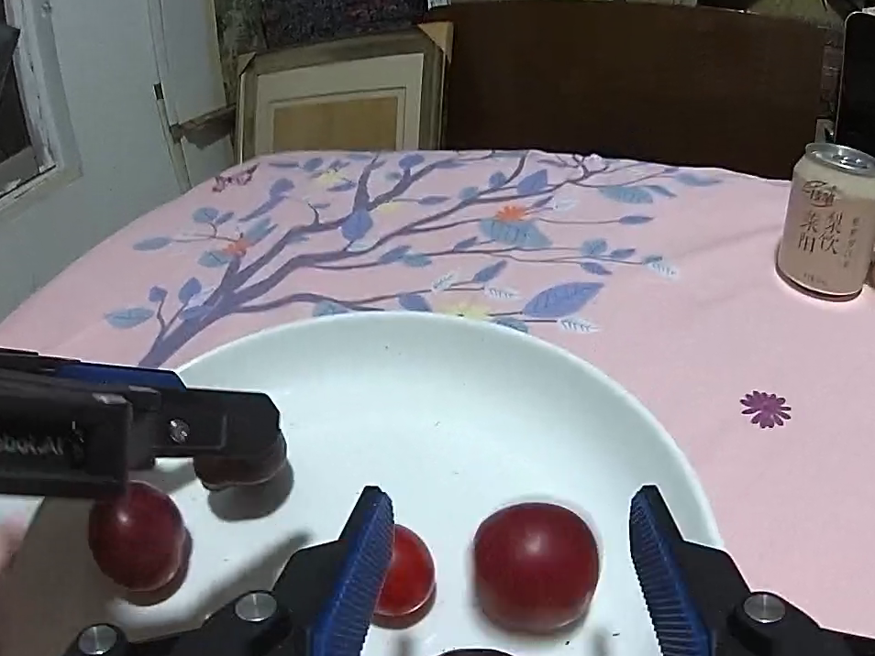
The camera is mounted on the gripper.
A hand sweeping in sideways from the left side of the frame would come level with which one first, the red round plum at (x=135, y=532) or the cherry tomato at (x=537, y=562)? the red round plum
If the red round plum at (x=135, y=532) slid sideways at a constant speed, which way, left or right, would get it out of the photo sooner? left
